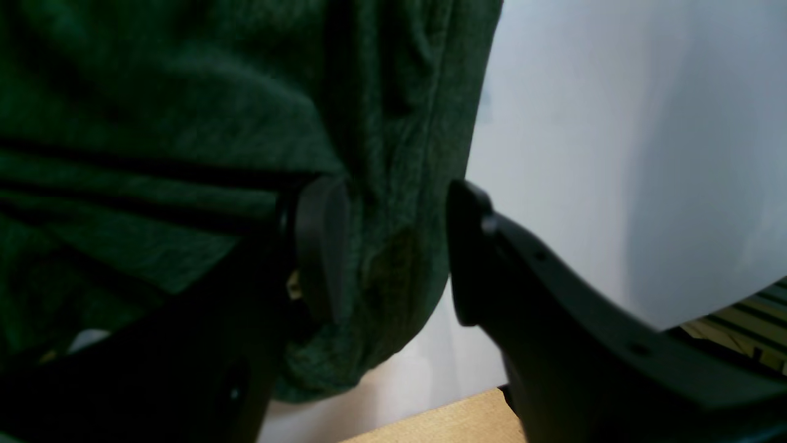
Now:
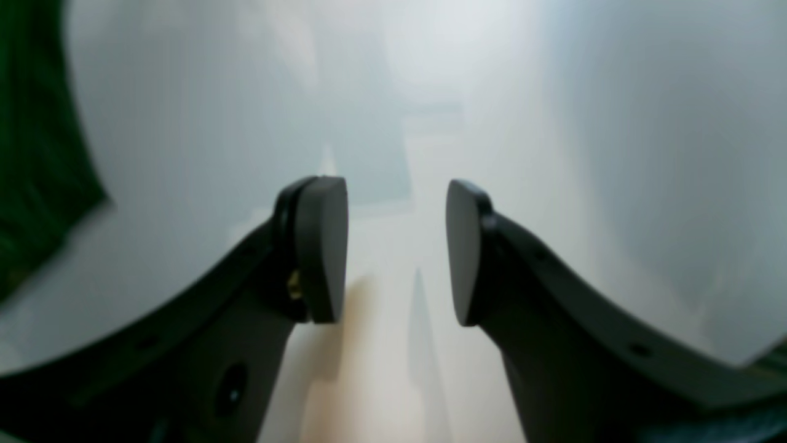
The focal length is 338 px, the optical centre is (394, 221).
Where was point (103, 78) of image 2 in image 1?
out of view
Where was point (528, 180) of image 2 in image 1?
[551, 56]
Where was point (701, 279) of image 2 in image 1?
[738, 190]
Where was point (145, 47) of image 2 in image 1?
out of view
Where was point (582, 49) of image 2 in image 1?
out of view
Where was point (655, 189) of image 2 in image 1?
[701, 78]
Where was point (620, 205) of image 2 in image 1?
[658, 95]
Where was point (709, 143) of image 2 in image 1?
[769, 22]
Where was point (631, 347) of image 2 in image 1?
on the gripper
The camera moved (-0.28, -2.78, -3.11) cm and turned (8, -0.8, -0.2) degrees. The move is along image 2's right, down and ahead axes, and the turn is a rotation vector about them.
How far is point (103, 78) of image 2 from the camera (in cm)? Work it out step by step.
Same point in image 1: out of view, so can't triangulate
Estimated depth ≈ 15.2 cm
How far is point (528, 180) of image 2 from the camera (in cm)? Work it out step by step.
Same point in image 1: (551, 56)
Lens distortion: small
Corrected for the turn = (551, 56) rotated by (-8, 0.8, 0.2) degrees = (548, 111)
Disparity in y = 111 - 180 = -69 px
Pixels from centre = 111 - 221 = -110 px
Depth = (focal length × move down - pixels from centre × move ahead) / disparity = (338 × (-2.78) - (-110) × (-3.11)) / (-69) = (-939.64 - 342.1) / (-69) = -1281.74 / (-69) = 18.6 cm
